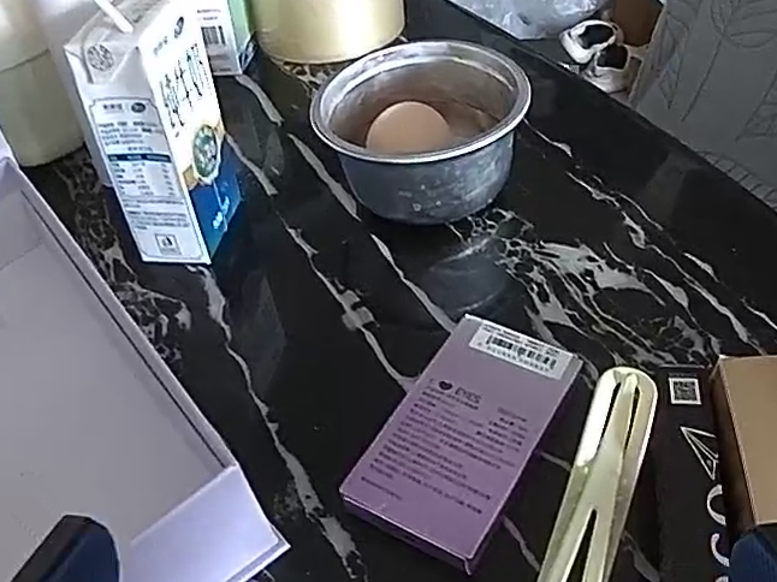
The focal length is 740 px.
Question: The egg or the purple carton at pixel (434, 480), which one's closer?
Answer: The purple carton

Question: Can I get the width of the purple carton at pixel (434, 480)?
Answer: 4.8 cm

